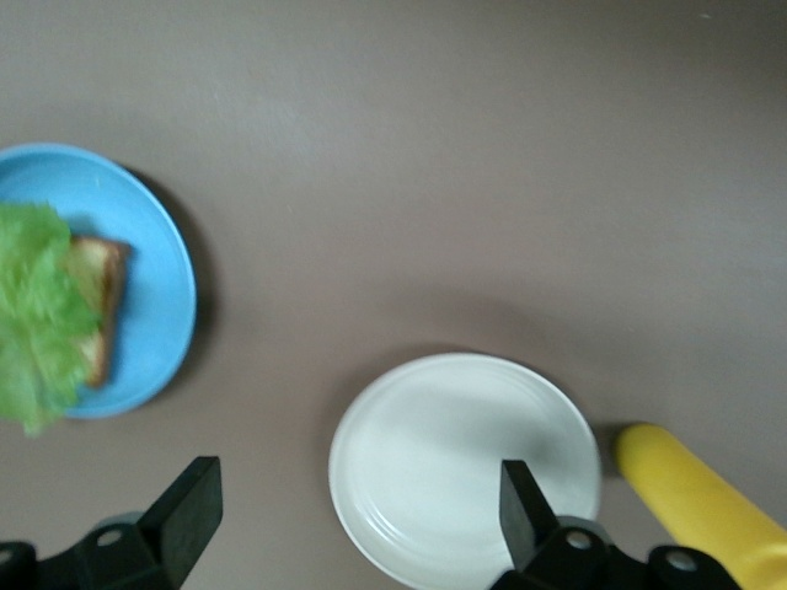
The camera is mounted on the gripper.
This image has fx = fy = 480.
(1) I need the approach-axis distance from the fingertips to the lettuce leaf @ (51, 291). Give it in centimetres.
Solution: 17.1 cm
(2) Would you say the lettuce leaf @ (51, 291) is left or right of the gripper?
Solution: left
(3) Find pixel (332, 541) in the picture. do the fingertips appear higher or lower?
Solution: higher
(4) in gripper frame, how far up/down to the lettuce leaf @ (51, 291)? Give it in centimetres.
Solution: 4.4 cm up
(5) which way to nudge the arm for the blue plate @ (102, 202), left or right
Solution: left
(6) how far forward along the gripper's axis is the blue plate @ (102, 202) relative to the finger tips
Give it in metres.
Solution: 0.201 m
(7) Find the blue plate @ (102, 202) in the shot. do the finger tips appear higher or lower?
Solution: lower
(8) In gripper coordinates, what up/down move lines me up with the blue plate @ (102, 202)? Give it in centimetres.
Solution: 10.8 cm up
